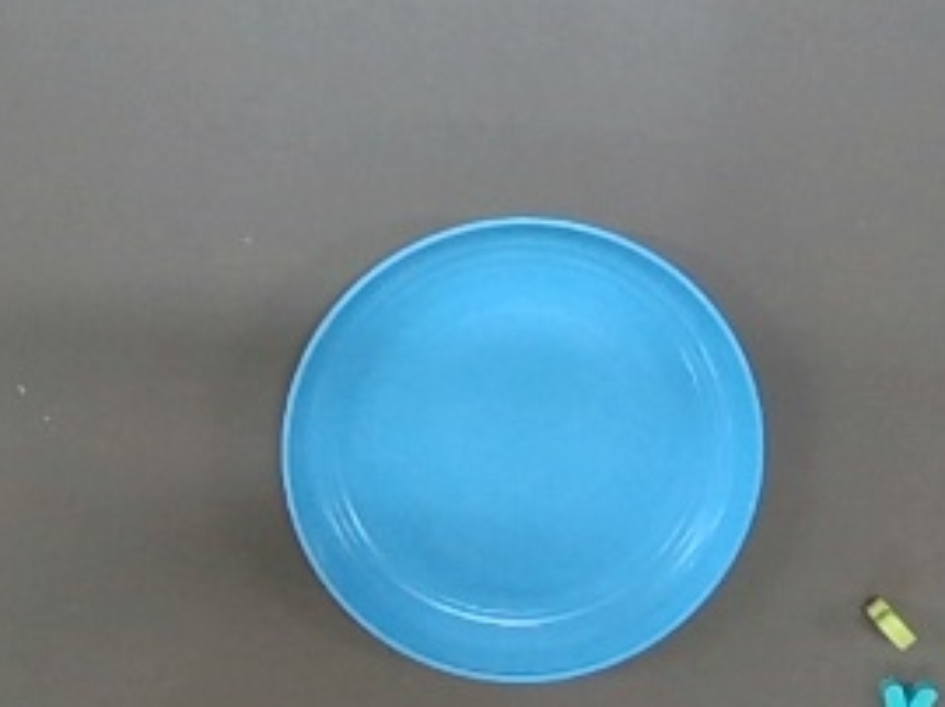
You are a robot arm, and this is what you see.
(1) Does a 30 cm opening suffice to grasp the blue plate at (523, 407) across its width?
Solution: yes
